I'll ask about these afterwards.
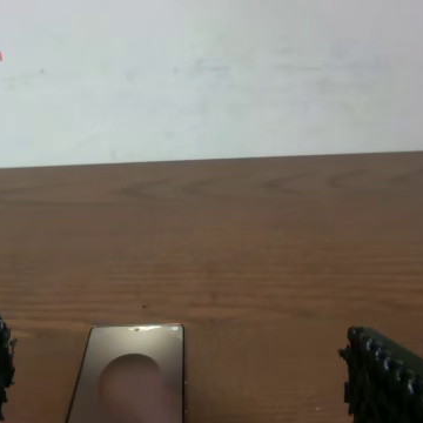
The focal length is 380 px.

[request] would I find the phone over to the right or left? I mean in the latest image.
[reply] left
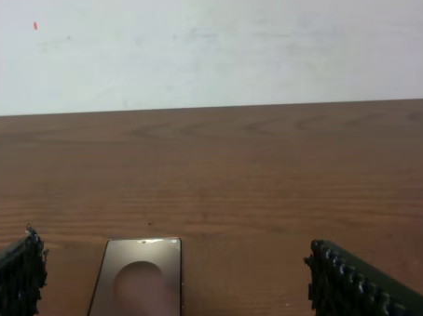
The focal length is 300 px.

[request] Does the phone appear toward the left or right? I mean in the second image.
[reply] left
